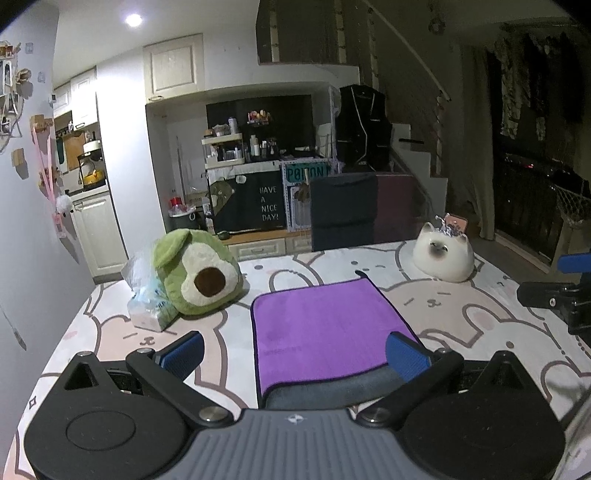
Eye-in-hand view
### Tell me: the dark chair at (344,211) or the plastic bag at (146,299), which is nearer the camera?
The plastic bag, it seems.

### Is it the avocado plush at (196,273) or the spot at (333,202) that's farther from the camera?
The more distant is the spot at (333,202).

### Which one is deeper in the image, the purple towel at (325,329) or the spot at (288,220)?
The more distant is the spot at (288,220).

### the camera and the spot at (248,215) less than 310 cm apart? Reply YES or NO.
YES

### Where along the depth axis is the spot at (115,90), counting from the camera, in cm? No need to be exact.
145 cm.

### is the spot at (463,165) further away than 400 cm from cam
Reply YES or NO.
NO

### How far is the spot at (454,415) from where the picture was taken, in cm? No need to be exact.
The depth is 5 cm.

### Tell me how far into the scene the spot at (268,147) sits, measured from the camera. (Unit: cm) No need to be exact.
The camera is 205 cm from the spot at (268,147).

